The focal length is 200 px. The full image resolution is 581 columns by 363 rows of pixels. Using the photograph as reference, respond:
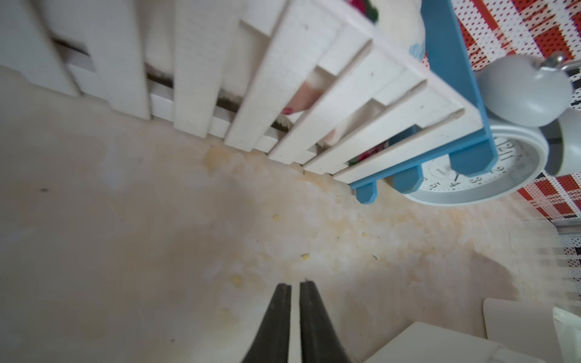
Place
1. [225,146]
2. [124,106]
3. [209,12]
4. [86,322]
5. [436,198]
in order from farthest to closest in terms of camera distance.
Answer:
1. [436,198]
2. [225,146]
3. [124,106]
4. [86,322]
5. [209,12]

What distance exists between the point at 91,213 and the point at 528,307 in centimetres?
40.1

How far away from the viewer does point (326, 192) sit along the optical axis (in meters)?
0.18

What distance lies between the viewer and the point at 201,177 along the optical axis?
129 millimetres

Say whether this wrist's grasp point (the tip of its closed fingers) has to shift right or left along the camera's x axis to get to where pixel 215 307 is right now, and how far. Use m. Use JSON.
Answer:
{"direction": "left", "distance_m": 0.044}

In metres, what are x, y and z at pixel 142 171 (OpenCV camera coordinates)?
(-0.085, -0.004, 0.114)

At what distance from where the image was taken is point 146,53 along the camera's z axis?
0.09 metres

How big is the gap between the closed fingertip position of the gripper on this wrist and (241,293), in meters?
0.04

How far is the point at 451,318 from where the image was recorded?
0.727 feet

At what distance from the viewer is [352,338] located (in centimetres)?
15.4

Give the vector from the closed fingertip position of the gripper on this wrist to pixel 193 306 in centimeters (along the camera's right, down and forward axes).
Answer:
(-5.4, 1.4, 1.5)

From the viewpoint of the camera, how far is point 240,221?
13.4 centimetres

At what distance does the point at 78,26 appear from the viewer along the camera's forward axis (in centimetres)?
7.8

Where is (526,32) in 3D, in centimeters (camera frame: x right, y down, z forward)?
(32.7, -19.3, 28.5)

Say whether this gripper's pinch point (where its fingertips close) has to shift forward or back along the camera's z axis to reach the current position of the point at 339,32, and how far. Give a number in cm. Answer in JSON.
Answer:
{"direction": "back", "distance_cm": 2.4}

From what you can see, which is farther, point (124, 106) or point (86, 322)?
point (124, 106)

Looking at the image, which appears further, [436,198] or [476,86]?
[436,198]

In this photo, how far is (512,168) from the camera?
17.2 cm

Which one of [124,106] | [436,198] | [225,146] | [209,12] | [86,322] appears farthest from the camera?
[436,198]

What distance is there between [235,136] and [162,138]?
0.04m

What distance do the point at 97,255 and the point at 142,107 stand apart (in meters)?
0.07

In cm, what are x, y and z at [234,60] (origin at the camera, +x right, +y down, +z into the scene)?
(-2.5, -4.7, 8.7)

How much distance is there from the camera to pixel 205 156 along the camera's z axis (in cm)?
13.4

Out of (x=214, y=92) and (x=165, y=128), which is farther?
(x=165, y=128)

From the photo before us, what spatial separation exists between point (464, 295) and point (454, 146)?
0.742 feet

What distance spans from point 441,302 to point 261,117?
0.26m

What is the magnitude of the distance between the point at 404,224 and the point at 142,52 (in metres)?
0.25
